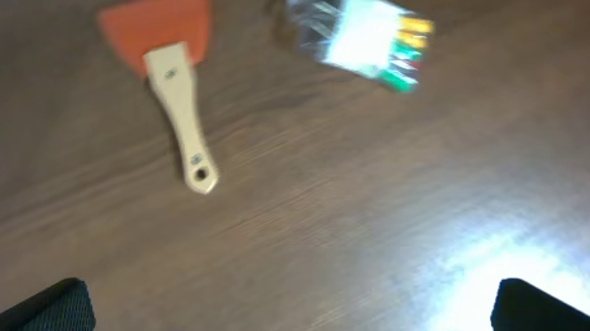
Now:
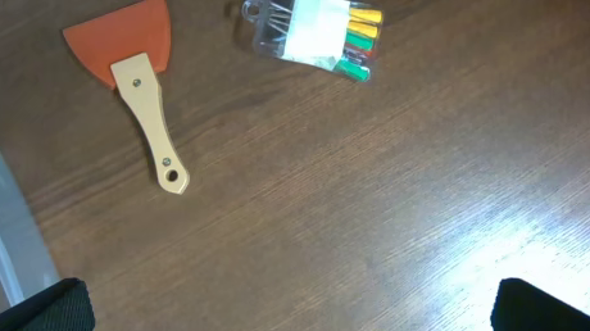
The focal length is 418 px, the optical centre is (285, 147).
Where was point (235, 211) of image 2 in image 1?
[262, 215]
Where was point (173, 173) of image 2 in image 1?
[202, 172]
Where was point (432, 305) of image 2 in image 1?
[455, 328]
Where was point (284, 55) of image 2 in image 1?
[325, 59]
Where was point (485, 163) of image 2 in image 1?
[519, 187]
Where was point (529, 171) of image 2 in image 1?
[562, 199]
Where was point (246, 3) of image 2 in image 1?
[290, 1]
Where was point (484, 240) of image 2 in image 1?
[511, 266]
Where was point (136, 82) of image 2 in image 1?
[170, 74]
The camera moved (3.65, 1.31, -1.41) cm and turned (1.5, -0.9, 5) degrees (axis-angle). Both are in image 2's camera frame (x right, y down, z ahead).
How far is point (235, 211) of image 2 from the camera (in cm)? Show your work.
Match in image 1: (262, 215)
Lens distortion: small
With the camera's turn undone = (262, 215) rotated by (-1.5, 0.9, -5) degrees = (275, 228)
Shift in x = 275 - 235 = 40 px
Pixels from centre = 275 - 285 = -10 px
Depth = (focal length * move right - pixels from centre * move ahead) / shift = (418 * 3.65 - (-10) * (-1.41)) / 40 = (1525.7 - 14.1) / 40 = 1511.6 / 40 = 37.8 cm
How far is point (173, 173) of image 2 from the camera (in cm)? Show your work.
Match in image 1: (202, 172)
Lens distortion: small
With the camera's turn undone = (202, 172) rotated by (-1.5, 0.9, -5) degrees = (212, 190)
Shift in x = 212 - 173 = 39 px
Pixels from centre = 212 - 285 = -73 px
Depth = (focal length * move right - pixels from centre * move ahead) / shift = (418 * 3.65 - (-73) * (-1.41)) / 39 = (1525.7 - 102.93) / 39 = 1422.77 / 39 = 36.5 cm
